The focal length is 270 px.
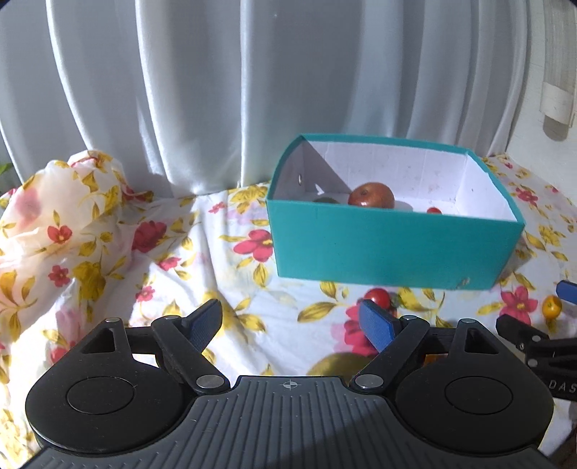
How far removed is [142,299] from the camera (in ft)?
1.03

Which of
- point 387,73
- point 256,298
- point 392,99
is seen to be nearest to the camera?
point 256,298

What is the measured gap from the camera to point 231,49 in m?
0.35

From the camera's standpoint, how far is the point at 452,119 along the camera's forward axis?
488 mm

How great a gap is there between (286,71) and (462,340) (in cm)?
44.0

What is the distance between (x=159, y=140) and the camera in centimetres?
40.3

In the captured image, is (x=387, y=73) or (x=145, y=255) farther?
(x=387, y=73)

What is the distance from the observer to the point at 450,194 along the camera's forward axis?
0.41 m

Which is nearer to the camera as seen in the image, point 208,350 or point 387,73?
point 208,350

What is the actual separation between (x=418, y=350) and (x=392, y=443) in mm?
44

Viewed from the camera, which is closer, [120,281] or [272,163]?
[120,281]

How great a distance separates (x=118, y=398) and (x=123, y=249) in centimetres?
38.8

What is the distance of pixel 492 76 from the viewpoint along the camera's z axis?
0.42 metres

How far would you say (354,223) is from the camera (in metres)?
0.25

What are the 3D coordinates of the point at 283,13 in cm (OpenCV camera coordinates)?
(-0.8, -34.7, 31.0)

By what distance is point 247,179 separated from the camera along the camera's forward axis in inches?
19.76

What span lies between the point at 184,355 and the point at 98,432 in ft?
0.13

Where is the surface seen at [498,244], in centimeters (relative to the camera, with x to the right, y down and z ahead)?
(22.6, 0.7, 22.5)

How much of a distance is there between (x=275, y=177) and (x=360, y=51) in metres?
0.31

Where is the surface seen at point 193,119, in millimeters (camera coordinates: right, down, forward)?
(-157, -197, 398)

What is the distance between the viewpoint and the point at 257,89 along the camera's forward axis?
0.38 m

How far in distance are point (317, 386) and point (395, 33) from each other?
533 mm

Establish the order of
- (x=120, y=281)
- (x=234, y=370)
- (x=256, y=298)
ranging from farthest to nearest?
(x=120, y=281), (x=256, y=298), (x=234, y=370)
